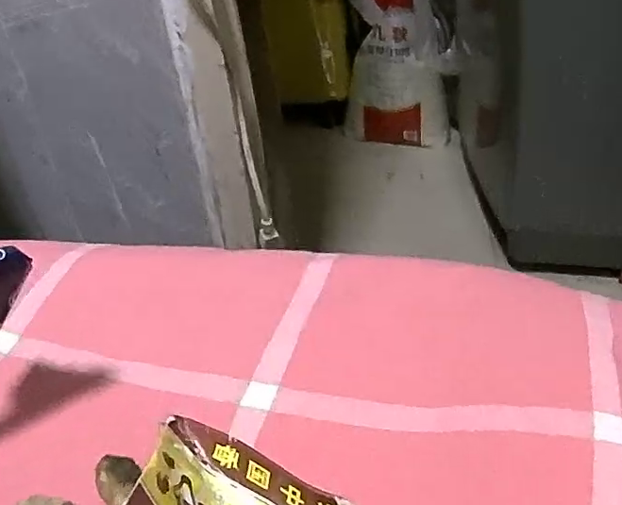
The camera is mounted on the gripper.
Query: The point at (229,418) — depth? In centimetres, please. Roughly is fine.
Result: about 17cm
Query: The point at (513,25) — depth? In centimetres, please. Roughly is fine.
Result: about 80cm
Query: The point at (161,239) — depth? In centimetres, please. Roughly is fine.
Result: about 63cm
Query: The point at (139,53) — depth? In centimetres, please. Roughly is fine.
Result: about 50cm
Query: The point at (165,361) — depth? In centimetres, please. Roughly is fine.
Result: about 19cm
Query: The point at (362,143) — depth? In centimetres, please. Roughly is fine.
Result: about 146cm
Query: Would you say the point at (3,34) sits under 80cm away from the camera? Reply YES or NO.
Result: YES
Query: distance from the point at (513,25) to the point at (3,34)? In centimetres, please. Roughly is fine.
Result: about 69cm
